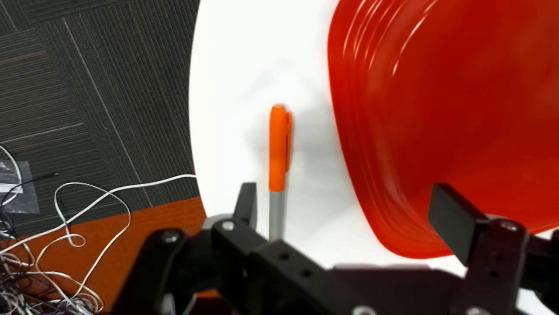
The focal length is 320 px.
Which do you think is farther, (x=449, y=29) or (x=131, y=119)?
(x=131, y=119)

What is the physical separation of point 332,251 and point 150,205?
3.200 feet

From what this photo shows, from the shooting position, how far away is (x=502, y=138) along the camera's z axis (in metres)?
0.236

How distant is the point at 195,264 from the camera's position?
111mm

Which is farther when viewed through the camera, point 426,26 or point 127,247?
point 127,247

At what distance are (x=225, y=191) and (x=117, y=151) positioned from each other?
91.4 centimetres

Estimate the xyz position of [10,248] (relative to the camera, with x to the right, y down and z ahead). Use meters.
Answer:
(-0.994, 0.331, 1.175)

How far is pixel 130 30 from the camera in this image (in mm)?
885

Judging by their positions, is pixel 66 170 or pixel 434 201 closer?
pixel 434 201

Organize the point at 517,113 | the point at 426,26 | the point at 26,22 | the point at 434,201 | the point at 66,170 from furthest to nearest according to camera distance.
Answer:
the point at 66,170
the point at 26,22
the point at 517,113
the point at 426,26
the point at 434,201

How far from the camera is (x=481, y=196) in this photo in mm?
255

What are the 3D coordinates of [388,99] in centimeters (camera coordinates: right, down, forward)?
(7.4, -4.1, 22.2)

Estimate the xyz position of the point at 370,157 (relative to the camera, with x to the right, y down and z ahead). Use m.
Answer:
(0.067, -0.001, 0.240)

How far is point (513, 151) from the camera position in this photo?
24.0 centimetres

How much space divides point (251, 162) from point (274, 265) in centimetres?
16.5

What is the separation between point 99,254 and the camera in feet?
3.951

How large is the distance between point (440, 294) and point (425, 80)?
0.169 metres

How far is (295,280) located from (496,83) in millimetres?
215

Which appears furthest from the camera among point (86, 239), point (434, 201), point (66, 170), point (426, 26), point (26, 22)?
point (86, 239)

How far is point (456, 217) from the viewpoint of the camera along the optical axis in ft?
0.442

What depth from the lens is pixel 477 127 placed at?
23.2 centimetres

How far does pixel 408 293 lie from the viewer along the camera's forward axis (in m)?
0.085
